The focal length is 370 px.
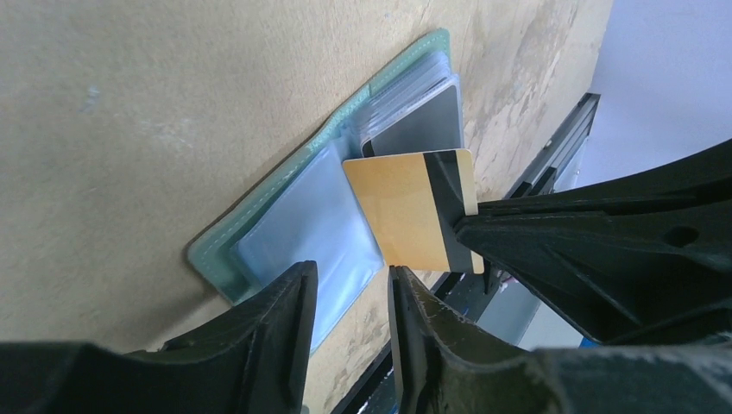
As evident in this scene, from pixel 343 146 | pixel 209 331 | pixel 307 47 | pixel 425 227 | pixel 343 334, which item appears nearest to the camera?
pixel 209 331

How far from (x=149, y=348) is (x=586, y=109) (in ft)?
2.13

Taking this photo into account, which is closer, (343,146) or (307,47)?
(307,47)

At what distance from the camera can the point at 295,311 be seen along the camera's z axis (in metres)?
0.11

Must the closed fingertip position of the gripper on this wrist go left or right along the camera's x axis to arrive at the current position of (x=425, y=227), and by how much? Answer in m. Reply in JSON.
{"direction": "right", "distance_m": 0.033}

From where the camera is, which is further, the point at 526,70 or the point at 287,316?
the point at 526,70

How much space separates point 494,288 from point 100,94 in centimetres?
44.6

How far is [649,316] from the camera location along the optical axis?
0.470 ft

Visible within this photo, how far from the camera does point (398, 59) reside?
0.564 ft

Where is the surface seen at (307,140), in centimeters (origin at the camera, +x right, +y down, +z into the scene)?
(-2.5, -2.8, 14.9)

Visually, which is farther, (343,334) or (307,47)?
(343,334)

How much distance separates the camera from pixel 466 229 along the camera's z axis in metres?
0.17

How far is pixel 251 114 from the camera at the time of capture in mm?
125

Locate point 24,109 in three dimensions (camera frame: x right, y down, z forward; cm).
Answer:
(-7.6, -2.2, 8.1)

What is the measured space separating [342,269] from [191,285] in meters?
0.07

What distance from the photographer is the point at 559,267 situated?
0.16 meters

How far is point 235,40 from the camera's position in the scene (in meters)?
0.11

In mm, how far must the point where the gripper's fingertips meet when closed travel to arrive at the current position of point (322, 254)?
26

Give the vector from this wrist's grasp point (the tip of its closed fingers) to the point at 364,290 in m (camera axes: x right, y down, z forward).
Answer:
(0.004, 0.026, 0.083)

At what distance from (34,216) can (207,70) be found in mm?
57

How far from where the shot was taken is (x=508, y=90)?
0.987 ft

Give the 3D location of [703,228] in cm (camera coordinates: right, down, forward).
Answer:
(10.7, 0.6, 11.8)

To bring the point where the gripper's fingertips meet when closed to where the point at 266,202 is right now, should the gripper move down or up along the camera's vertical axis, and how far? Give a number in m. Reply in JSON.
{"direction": "up", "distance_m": 0.027}

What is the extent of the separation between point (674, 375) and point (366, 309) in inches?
8.59

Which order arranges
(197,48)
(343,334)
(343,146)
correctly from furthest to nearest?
(343,334), (343,146), (197,48)

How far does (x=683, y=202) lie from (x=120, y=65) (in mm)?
181

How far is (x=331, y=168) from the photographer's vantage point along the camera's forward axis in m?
0.15
